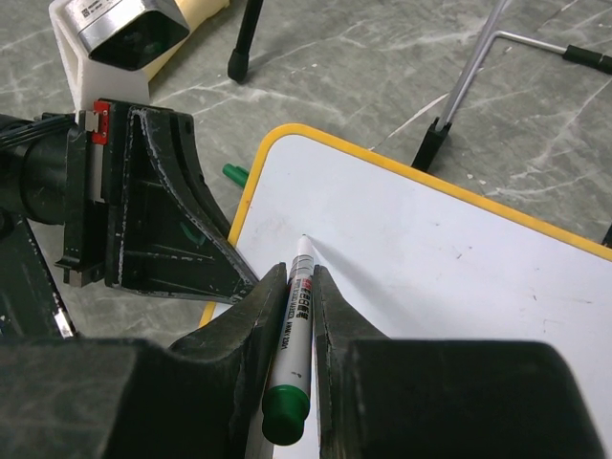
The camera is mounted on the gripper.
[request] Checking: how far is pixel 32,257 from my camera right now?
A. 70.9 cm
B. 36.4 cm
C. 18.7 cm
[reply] B
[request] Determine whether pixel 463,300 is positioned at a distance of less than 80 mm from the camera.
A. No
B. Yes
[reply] A
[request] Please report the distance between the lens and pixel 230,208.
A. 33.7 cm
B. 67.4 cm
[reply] A
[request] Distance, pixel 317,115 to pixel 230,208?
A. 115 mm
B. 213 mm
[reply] A
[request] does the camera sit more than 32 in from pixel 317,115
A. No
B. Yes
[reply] A
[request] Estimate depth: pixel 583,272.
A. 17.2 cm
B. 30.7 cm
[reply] A
